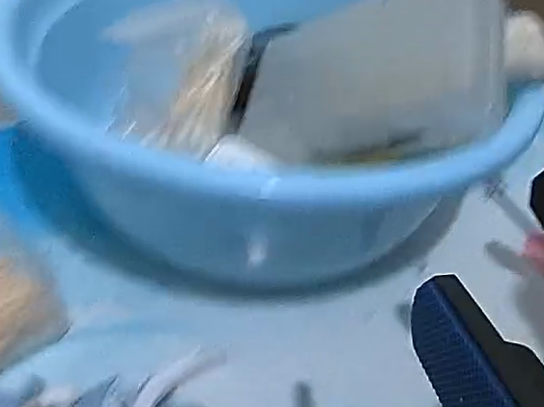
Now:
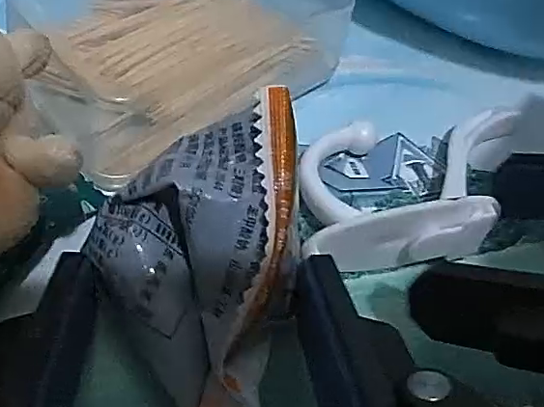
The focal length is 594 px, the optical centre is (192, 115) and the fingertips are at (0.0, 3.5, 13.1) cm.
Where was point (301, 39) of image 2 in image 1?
[48, 299]
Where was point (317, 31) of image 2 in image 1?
[63, 289]
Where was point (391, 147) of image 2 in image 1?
[104, 390]
